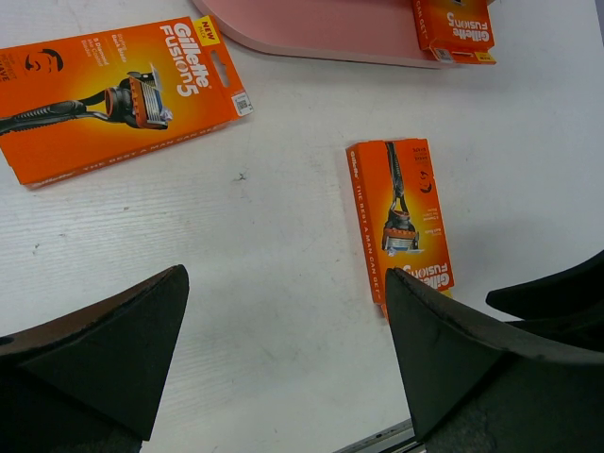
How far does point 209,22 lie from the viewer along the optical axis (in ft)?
1.114

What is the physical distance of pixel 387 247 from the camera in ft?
1.306

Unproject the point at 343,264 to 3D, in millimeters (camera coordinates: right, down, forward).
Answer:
(47, 37, 402)

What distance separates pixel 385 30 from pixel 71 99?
0.331 m

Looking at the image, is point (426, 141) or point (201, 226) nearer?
point (201, 226)

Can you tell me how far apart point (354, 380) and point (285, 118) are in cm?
28.7

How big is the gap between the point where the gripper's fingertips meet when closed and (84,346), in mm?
82

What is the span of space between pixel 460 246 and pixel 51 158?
446 millimetres

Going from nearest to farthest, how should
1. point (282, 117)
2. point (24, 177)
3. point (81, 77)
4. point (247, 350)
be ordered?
point (24, 177), point (81, 77), point (247, 350), point (282, 117)

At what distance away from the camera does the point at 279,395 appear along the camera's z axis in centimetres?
36.0

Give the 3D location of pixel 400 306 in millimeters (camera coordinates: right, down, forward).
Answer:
(35, 26, 129)

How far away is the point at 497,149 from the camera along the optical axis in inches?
20.38

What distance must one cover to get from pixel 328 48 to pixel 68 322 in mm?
376

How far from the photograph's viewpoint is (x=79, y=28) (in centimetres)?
31.6

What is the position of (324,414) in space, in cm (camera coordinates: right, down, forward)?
(2.5, 18.8, 37.7)

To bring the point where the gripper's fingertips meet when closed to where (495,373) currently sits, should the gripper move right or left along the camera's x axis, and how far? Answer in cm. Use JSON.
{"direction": "right", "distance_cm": 4.1}

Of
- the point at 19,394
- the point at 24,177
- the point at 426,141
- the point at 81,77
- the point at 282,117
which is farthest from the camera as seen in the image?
the point at 426,141

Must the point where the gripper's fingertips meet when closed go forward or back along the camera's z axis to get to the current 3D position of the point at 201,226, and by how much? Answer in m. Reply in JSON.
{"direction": "forward", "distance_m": 0.196}

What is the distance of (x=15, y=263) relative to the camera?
28.5 cm

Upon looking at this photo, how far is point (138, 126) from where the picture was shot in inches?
12.14

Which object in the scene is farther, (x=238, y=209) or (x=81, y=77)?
(x=238, y=209)

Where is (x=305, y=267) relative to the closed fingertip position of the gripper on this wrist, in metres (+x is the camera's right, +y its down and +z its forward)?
(0.010, 0.021, 0.234)

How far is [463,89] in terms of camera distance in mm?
501

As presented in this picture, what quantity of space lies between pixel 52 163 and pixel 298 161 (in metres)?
0.219

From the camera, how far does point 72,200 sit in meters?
0.304

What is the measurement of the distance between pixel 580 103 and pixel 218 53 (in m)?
0.608
